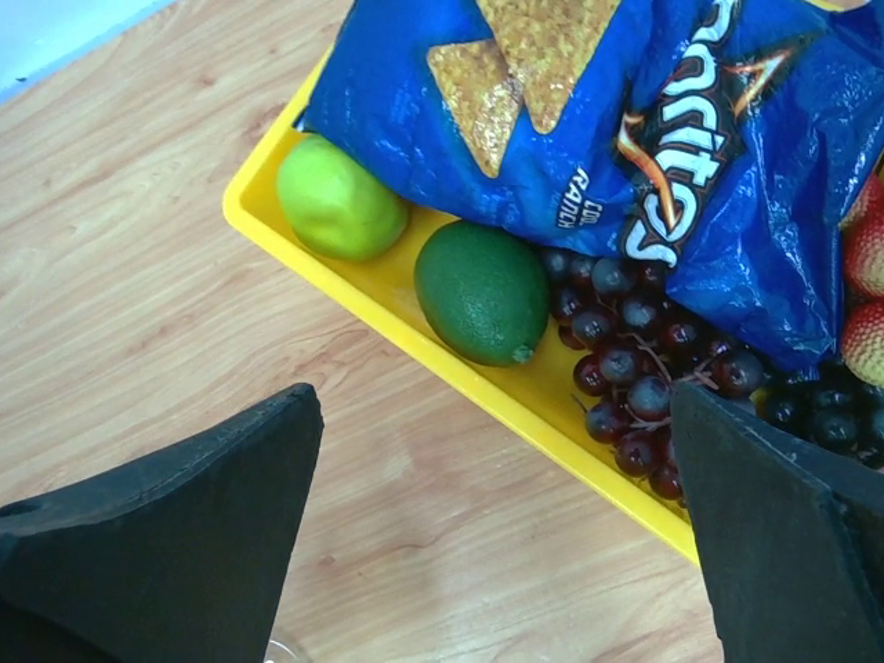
How far left or right should I steer the arm to line up with the chip bag located at (689,140) (mm)? Roughly is fine. Use signs: + is right.
81

fingertips to the chip bag located at (689,140), forward component along the approach axis only (mm)? Roughly is fine.
122

